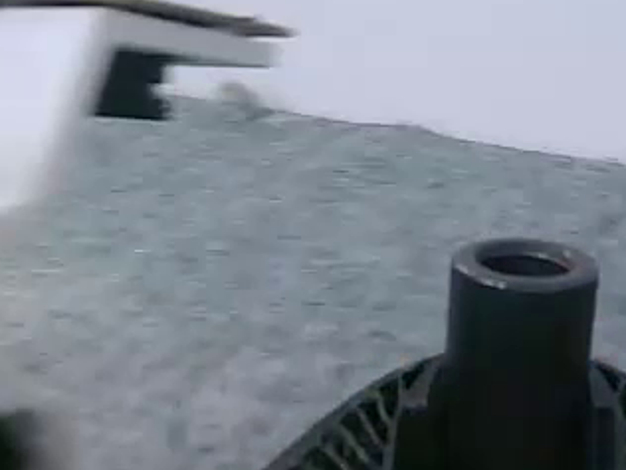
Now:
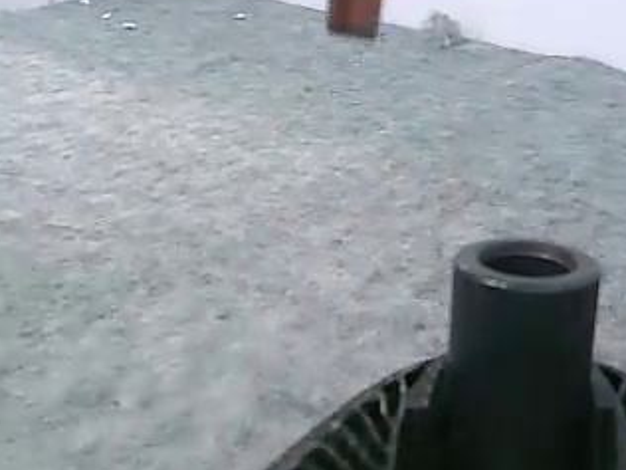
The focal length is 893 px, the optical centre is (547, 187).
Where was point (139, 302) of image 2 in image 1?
out of view
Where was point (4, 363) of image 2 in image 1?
out of view
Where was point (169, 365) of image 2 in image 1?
out of view
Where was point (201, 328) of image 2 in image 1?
out of view
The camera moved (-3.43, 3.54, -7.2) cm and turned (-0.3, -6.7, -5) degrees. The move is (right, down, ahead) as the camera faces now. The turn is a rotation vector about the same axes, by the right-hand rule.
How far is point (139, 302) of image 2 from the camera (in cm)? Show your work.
Match in image 1: out of view, so can't triangulate
Depth ~ 28.4 cm
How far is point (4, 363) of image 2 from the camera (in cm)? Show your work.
Match in image 1: out of view, so can't triangulate
Depth ~ 25.9 cm
